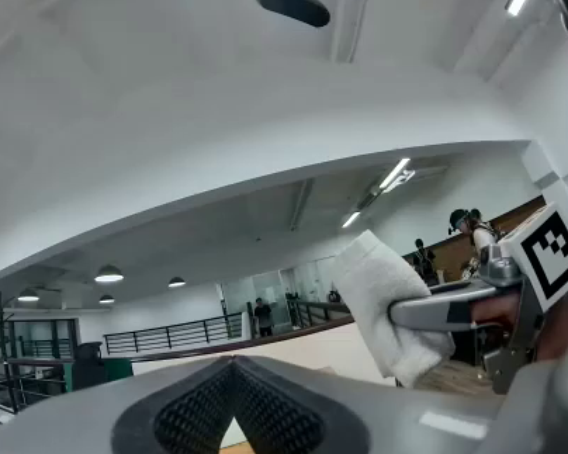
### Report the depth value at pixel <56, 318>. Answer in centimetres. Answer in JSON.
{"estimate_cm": 359.6}

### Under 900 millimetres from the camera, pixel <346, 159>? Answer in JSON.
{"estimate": false}

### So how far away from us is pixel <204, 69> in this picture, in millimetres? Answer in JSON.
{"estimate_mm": 1988}

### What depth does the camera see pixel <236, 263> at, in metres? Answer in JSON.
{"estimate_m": 5.629}

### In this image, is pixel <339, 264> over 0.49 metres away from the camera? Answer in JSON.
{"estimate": false}

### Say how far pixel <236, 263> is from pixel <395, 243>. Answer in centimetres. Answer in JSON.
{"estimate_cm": 429.5}

